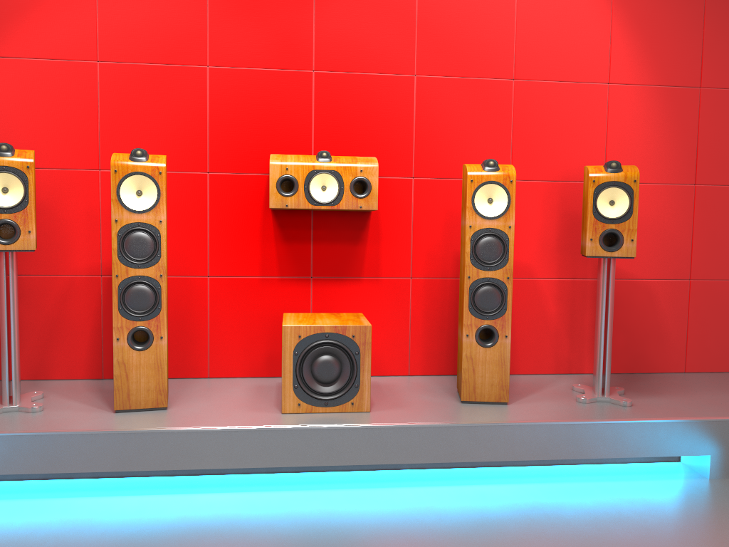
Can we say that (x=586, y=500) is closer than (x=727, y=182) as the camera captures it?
Yes

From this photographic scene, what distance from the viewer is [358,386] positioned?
2.56 metres

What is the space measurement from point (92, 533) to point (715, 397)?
265 centimetres

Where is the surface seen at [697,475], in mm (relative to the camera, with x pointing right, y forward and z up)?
(1379, 2615, -836)

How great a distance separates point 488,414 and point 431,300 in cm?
78

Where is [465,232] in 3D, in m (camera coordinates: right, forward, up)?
(0.43, 2.67, 0.17)

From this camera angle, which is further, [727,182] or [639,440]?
[727,182]

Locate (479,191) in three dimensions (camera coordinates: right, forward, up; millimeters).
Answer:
(484, 2658, 343)

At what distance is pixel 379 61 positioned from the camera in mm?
3077

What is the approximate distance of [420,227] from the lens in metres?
3.16

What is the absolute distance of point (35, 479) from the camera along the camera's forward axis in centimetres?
247

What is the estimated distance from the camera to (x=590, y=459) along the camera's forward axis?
2.72 metres

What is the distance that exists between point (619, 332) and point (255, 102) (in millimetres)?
2199

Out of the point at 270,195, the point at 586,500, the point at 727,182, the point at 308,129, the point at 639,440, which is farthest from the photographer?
the point at 727,182

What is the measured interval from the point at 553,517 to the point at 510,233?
3.67ft

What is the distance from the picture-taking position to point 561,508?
228 centimetres

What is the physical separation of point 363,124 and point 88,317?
1.62 m

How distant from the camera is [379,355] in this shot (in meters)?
3.19

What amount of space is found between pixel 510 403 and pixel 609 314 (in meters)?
0.58

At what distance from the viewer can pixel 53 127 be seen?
2.93 m

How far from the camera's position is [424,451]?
2.43 metres

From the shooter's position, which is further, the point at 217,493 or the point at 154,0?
the point at 154,0

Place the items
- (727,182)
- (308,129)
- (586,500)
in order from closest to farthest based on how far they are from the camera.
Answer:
1. (586,500)
2. (308,129)
3. (727,182)
